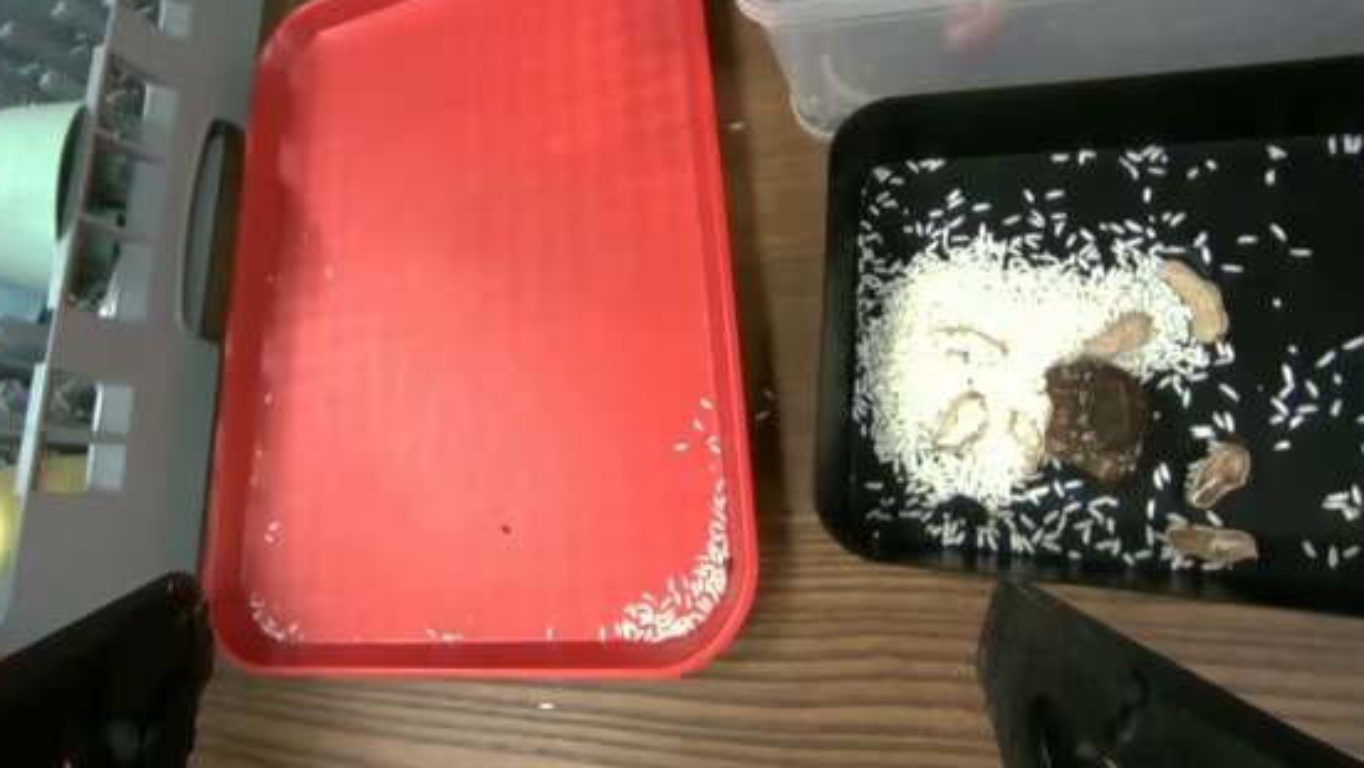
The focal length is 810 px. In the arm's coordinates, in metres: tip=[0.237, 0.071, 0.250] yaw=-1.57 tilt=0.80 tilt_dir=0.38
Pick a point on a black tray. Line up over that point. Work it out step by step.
Black tray: at (1209, 112)
Where the gripper would land: (822, 582)
Offset right in the picture: about 0.159 m
Offset up in the picture: about 0.172 m
Picture right, in the arm's axes = (cos(yaw), sin(yaw)) = (cos(-1.57), sin(-1.57)) = (0.001, -1.000)
Picture up, in the arm's axes = (-sin(yaw), cos(yaw)) = (1.000, 0.001)
Move = offset right * picture right + offset up * picture up = 0.159 * (0.001, -1.000) + 0.172 * (1.000, 0.001) = (0.172, -0.159) m
New position = tip + move = (0.237, 0.071) + (0.172, -0.159) = (0.409, -0.088) m
Distance to move = sqrt(0.172^2 + (-0.159)^2) = 0.234 m
Lined up before moving (within 0.02 m)? 0.234 >= 0.02, so no
